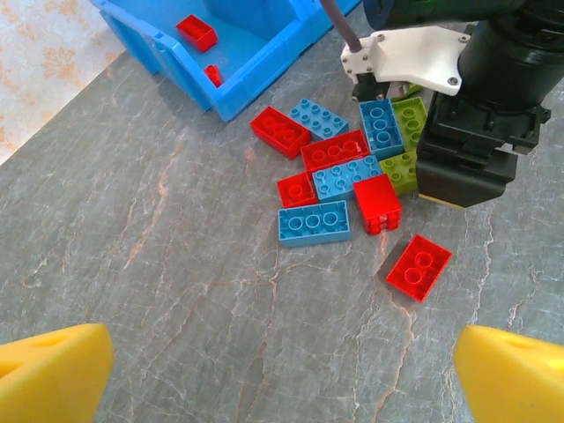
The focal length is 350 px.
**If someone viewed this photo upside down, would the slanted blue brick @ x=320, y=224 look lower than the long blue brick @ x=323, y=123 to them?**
no

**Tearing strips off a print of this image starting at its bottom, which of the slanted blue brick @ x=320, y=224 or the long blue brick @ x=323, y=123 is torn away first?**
the slanted blue brick

